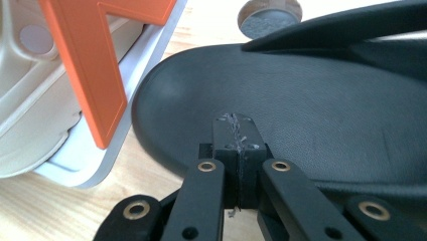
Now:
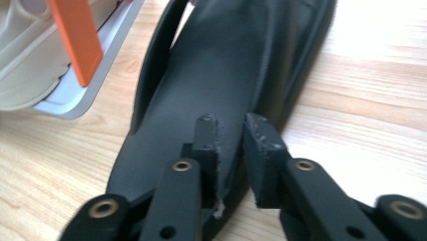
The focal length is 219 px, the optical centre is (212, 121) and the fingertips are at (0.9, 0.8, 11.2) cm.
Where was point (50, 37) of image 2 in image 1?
[57, 83]
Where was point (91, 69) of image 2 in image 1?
[111, 125]
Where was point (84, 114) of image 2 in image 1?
[101, 183]
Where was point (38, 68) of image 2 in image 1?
[42, 124]
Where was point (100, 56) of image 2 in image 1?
[123, 105]
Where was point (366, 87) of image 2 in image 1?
out of view
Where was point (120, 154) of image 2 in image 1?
out of view
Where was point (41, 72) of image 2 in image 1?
[46, 128]
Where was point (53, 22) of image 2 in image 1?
[61, 63]
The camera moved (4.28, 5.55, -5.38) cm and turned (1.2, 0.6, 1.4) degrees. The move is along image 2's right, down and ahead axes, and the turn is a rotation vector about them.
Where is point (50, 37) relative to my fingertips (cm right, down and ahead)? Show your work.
Same point in image 1: (57, 83)
Lens distortion: small
Corrected for the turn = (57, 83) rotated by (-1.2, -0.6, -1.4) degrees = (53, 91)
Parallax in y = 91 - 37 = 54 px
Pixels from centre = 91 - 121 = -30 px
Depth = (focal length * move down - pixels from centre * move ahead) / parallax = (219 * 5.55 - (-30) * (-5.38)) / 54 = (1215.45 - 161.4) / 54 = 1054.05 / 54 = 19.5 cm
Right of the camera = (x - centre x) * depth / focal length = (50 - 212) * 19.5 / 219 = -14.4 cm
Down from the camera = (y - centre y) * depth / focal length = (37 - 121) * 19.5 / 219 = -7.5 cm
Offset = (right, down, depth) - fingertips = (-14.4, -7.5, 19.5) - (0.9, 0.8, 11.2) = (-15.3, -8.3, 8.3) cm
Between the fingers? no
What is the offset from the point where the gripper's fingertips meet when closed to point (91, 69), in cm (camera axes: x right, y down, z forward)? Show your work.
Same point in image 1: (111, 125)
Lens distortion: small
Corrected for the turn = (111, 125) rotated by (-1.2, -0.6, -1.4) degrees = (108, 132)
Parallax in y = 132 - 69 = 63 px
Pixels from centre = 132 - 121 = 11 px
Depth = (focal length * move down - pixels from centre * move ahead) / parallax = (219 * 5.55 - 11 * (-5.38)) / 63 = (1215.45 - (-59.18)) / 63 = 1274.63 / 63 = 20.2 cm
Right of the camera = (x - centre x) * depth / focal length = (91 - 212) * 20.2 / 219 = -11.2 cm
Down from the camera = (y - centre y) * depth / focal length = (69 - 121) * 20.2 / 219 = -4.8 cm
Offset = (right, down, depth) - fingertips = (-11.2, -4.8, 20.2) - (0.9, 0.8, 11.2) = (-12.1, -5.6, 9.0) cm
Between the fingers? no
